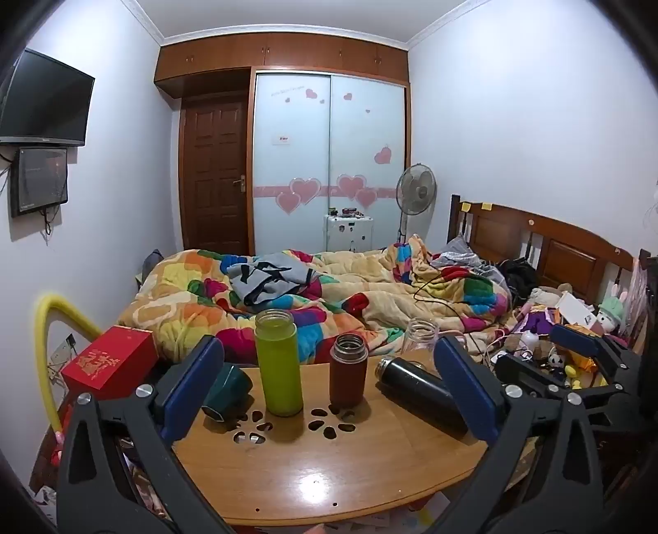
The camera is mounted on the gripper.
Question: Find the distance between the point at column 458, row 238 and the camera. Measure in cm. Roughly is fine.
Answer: around 165cm

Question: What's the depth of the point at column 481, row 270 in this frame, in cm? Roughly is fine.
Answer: around 94cm

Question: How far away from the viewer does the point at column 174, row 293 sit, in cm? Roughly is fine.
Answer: around 84cm

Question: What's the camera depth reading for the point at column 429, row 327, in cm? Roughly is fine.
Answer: around 46cm

